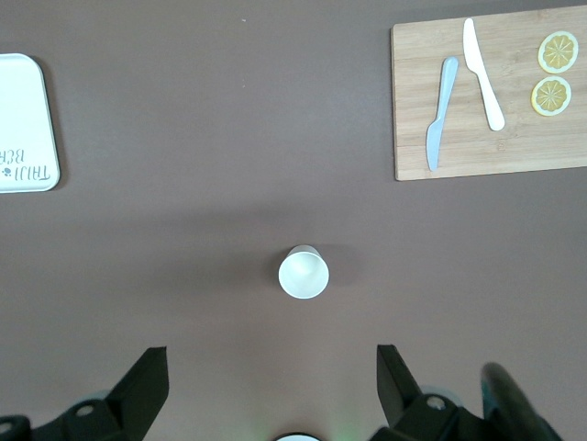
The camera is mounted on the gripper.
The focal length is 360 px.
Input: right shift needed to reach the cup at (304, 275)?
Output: yep
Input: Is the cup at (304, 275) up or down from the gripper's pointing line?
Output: Go down.
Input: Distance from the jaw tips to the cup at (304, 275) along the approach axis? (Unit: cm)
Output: Looks like 38 centimetres.
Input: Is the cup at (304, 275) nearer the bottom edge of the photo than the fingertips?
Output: Nope.
